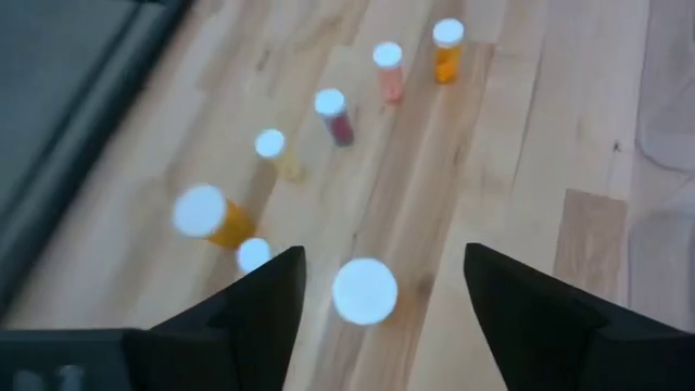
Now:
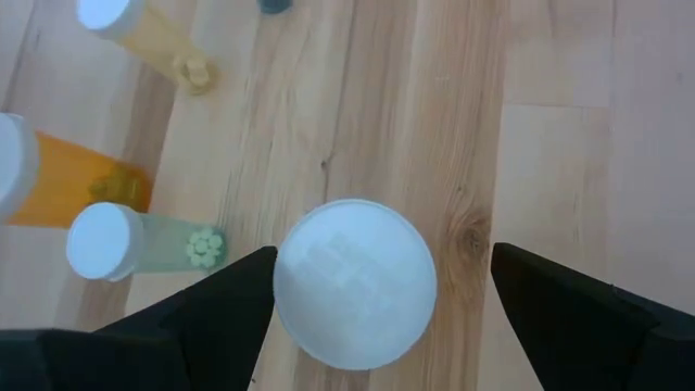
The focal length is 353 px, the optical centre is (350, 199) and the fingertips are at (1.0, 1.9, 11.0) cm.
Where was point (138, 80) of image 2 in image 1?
[257, 166]
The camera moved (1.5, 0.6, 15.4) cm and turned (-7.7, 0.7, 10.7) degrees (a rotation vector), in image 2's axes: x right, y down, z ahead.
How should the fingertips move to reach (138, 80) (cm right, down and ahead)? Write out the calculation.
Match in image 1: (257, 166)
Lens distortion: small
Without the rotation = (257, 166) rotated by (7.7, -0.7, -10.7) degrees = (242, 136)
Shift in x = 242 − 138 = 104 px
Pixels from centre = 242 − 350 = -108 px
Depth = (focal length × move right − pixels from centre × move ahead) ÷ shift = (353 × 1.5 − (-108) × 15.4) ÷ 104 = (529.5 − (-1663.2)) ÷ 104 = 2192.7 ÷ 104 = 21.1 cm
Right of the camera ≈ -12.9 cm
Down from the camera ≈ -7.2 cm
Offset = (right, down, depth) − fingertips = (-12.9, -7.2, 21.1) − (1.0, 1.9, 11.0) = (-13.9, -9.1, 10.1) cm
Between the fingers? no
